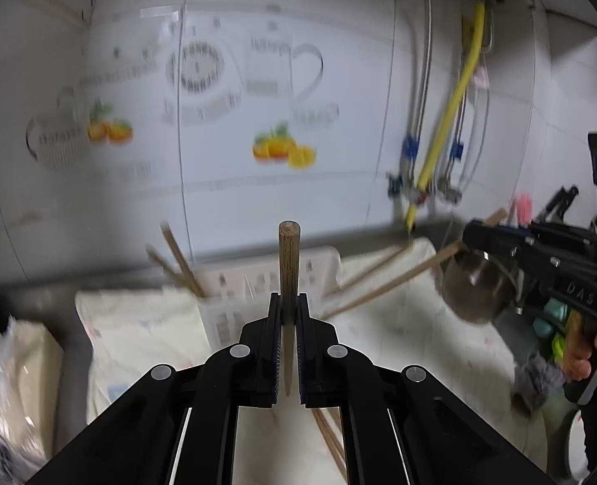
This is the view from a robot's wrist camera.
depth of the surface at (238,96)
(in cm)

28.0 centimetres

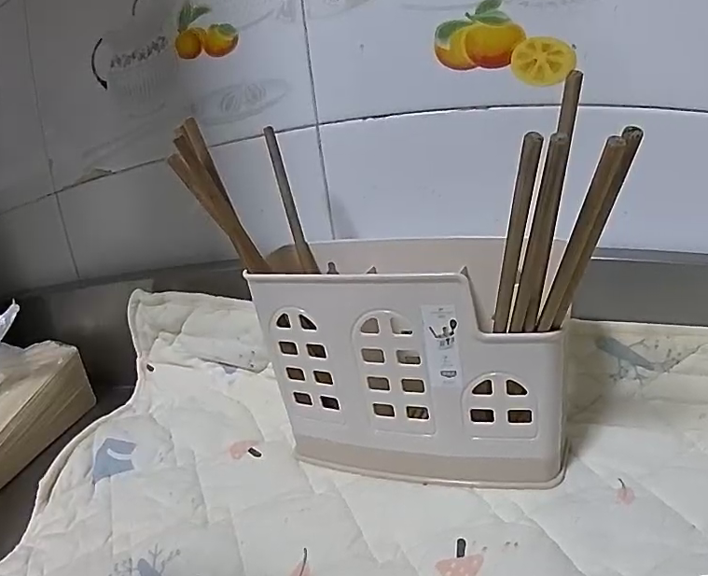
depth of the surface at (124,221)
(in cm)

55.7 centimetres

